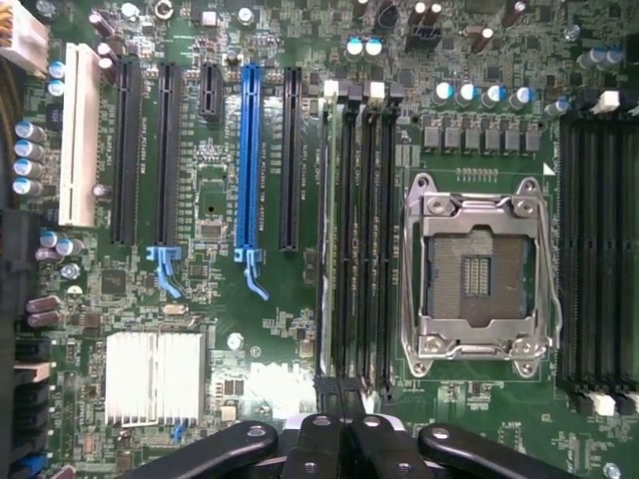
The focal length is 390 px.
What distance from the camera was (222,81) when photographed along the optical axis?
0.200 m

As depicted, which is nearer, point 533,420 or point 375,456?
point 375,456

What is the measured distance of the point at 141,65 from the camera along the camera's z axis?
199 millimetres

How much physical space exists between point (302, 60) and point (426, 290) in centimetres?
13.4

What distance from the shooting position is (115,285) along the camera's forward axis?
0.641 ft

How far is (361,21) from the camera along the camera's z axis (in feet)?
0.666

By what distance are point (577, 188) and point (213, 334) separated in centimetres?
20.3

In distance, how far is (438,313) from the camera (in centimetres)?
19.8

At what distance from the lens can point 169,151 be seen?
0.195 metres

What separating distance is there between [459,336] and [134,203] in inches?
6.93

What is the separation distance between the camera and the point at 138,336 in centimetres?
18.9

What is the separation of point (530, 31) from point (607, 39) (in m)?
0.042

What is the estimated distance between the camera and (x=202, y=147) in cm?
19.9

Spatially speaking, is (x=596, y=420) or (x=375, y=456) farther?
(x=596, y=420)

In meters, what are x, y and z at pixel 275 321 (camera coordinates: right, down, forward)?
(-0.022, 0.039, 0.198)

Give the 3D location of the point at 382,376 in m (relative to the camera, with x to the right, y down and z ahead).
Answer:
(0.032, 0.067, 0.197)

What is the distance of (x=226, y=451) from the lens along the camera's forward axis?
8.2 centimetres

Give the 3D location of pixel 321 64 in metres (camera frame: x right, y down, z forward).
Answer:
(0.002, -0.093, 0.202)

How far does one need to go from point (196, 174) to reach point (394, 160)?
0.101 m
